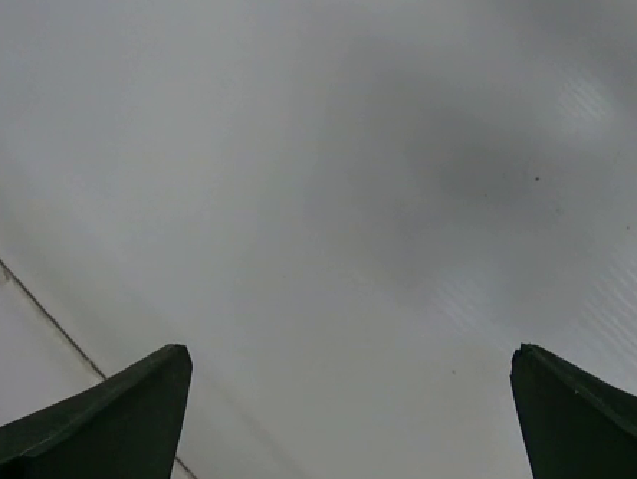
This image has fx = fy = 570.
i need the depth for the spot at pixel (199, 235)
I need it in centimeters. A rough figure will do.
about 38 cm
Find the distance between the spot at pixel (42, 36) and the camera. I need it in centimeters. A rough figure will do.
about 41 cm
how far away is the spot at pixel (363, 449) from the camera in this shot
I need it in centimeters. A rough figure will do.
about 36 cm
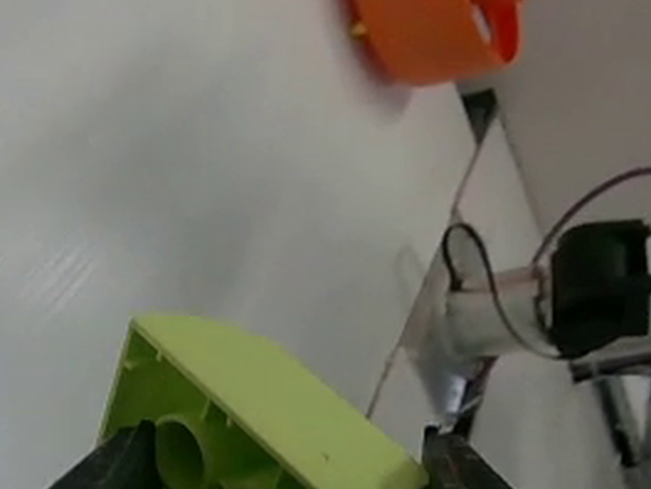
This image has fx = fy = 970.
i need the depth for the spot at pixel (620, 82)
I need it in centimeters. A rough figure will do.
about 96 cm
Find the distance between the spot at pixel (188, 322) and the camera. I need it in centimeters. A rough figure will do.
about 15 cm
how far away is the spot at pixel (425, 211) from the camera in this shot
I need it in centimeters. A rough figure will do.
about 80 cm
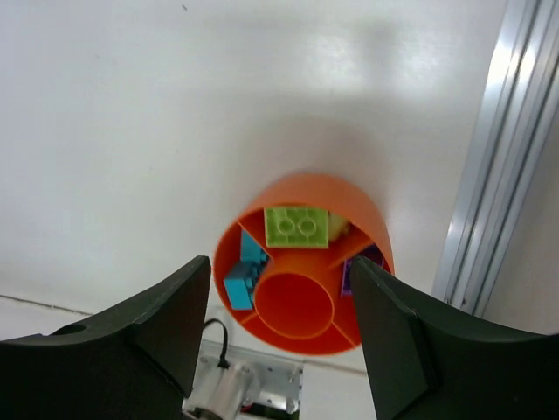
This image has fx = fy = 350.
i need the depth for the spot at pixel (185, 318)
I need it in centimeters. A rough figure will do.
about 11 cm
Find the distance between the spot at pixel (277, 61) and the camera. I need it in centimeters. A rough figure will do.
about 30 cm
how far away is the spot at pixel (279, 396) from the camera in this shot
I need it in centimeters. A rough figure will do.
about 43 cm
